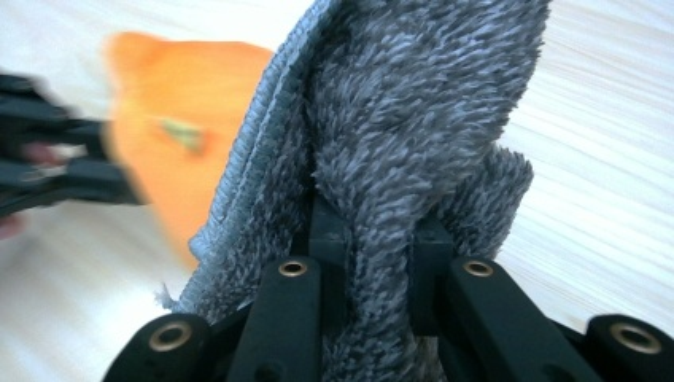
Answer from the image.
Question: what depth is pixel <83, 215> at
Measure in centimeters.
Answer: 24.3

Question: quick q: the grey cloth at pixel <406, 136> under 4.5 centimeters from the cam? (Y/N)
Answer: N.

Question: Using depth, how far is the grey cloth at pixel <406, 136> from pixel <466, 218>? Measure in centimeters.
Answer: 3.0

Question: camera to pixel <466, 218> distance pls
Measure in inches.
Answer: 3.5

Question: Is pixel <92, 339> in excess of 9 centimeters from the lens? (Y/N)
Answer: Y.

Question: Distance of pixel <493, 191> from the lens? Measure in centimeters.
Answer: 8.7

